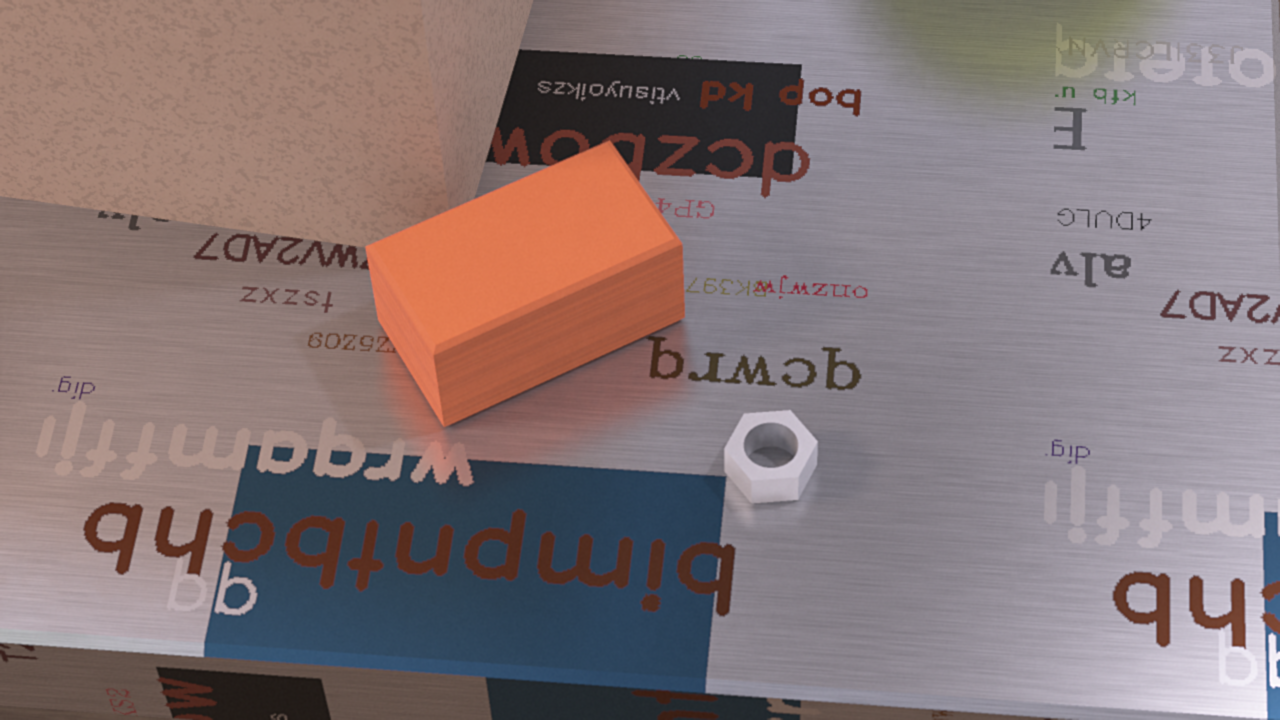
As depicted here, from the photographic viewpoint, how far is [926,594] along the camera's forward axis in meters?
0.576

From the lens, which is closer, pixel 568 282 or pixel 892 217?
pixel 568 282

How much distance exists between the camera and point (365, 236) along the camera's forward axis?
628 millimetres

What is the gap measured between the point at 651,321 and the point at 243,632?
0.346ft

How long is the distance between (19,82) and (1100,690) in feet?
0.818

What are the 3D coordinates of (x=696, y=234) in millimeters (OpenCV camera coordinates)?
(12, -27, 630)

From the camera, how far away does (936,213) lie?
2.071 feet

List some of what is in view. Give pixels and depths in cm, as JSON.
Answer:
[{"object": "block", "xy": [527, 282], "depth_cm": 59.0}]

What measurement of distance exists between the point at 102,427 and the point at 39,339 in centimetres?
2.7

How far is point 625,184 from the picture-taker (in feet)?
1.980

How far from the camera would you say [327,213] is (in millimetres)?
624

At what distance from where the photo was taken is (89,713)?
55.71 inches

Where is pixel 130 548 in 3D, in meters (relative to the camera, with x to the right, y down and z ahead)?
(-0.101, 0.037, 0.589)

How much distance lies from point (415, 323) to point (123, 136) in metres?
0.080

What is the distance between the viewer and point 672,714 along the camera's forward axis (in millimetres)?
576

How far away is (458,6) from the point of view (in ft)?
1.955

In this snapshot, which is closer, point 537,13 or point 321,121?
point 321,121
